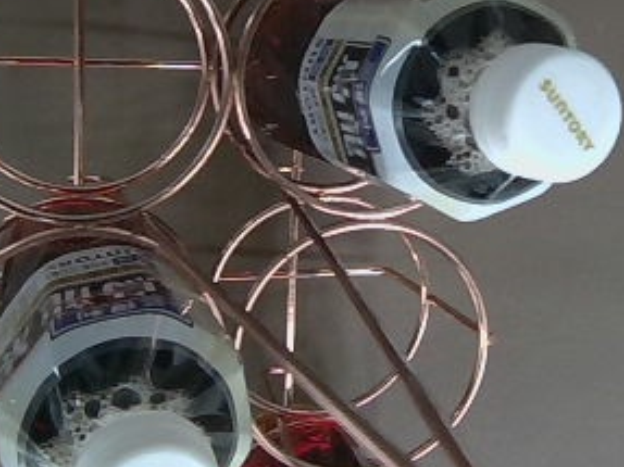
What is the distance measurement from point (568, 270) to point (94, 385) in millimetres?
259

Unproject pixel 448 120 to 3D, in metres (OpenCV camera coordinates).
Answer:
(0.036, -0.030, 0.263)

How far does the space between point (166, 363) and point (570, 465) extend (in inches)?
10.57

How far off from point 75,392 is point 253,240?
18.9cm

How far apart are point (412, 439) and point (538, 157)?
0.832 ft

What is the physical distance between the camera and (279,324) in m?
0.453

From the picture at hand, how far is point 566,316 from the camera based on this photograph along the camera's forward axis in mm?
460

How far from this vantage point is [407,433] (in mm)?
466

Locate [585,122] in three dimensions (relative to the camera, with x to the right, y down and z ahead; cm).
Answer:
(6.6, -2.7, 23.8)

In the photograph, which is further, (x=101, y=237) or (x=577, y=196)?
(x=577, y=196)

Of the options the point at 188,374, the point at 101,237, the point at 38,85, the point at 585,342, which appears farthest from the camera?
the point at 585,342

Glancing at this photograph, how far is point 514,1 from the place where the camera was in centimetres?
26.8

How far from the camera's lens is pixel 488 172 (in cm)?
26.5

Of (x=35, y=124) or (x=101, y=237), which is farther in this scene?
(x=35, y=124)

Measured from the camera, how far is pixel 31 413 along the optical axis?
0.884ft

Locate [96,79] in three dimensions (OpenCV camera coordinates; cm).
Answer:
(-9.0, -6.5, 43.1)

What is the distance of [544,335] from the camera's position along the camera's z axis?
0.461 m

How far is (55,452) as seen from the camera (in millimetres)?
262

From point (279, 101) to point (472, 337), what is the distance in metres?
0.157

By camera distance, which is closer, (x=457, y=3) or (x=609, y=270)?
(x=457, y=3)

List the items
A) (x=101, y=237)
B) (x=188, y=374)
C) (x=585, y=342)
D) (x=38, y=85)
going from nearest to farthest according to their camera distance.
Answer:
(x=188, y=374) → (x=101, y=237) → (x=38, y=85) → (x=585, y=342)

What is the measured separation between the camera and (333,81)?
12.09 inches

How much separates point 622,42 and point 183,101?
195mm
